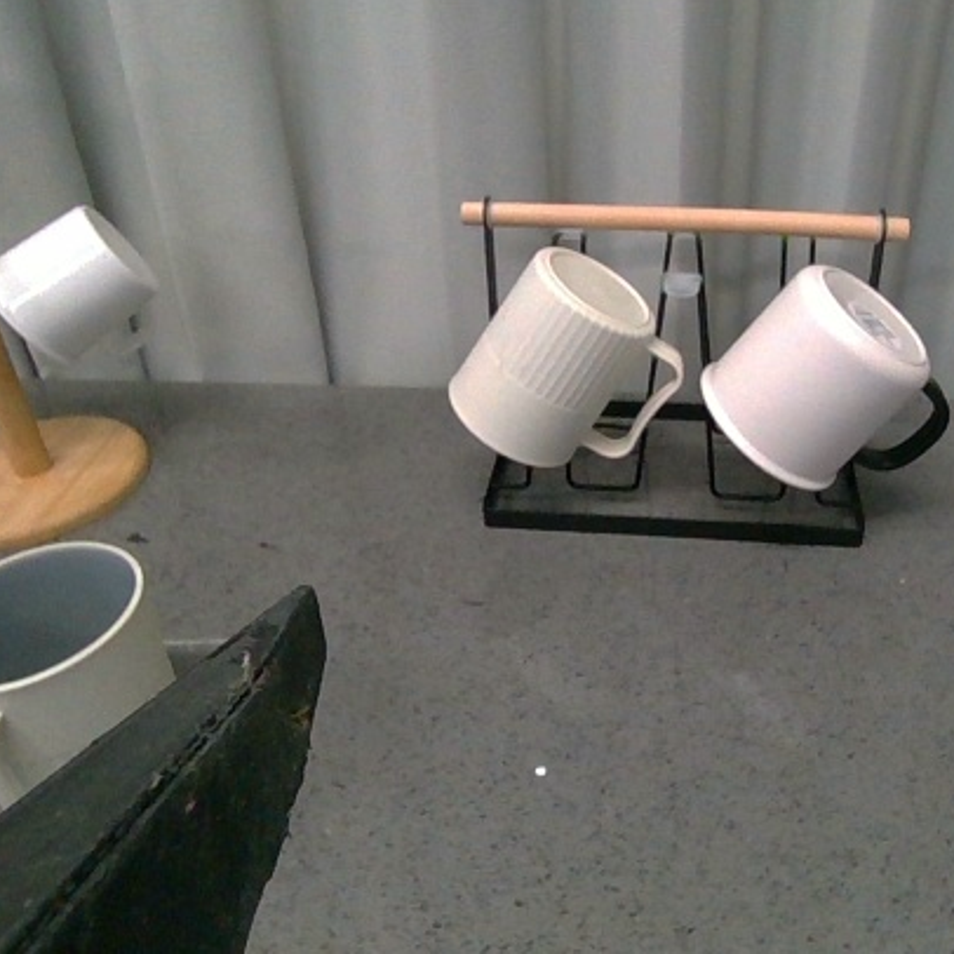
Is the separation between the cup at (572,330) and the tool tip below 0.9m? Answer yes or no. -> yes
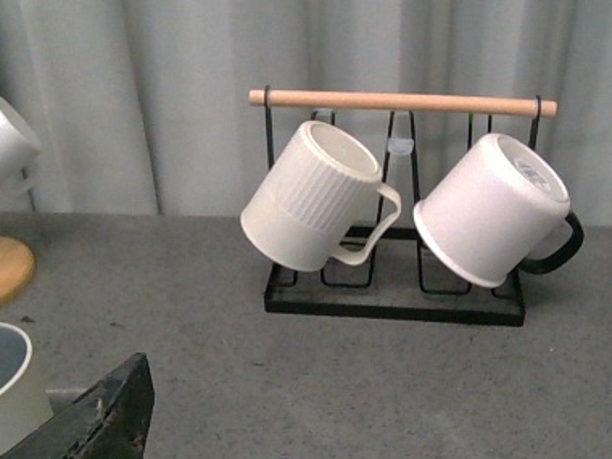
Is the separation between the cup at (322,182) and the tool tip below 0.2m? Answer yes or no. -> no
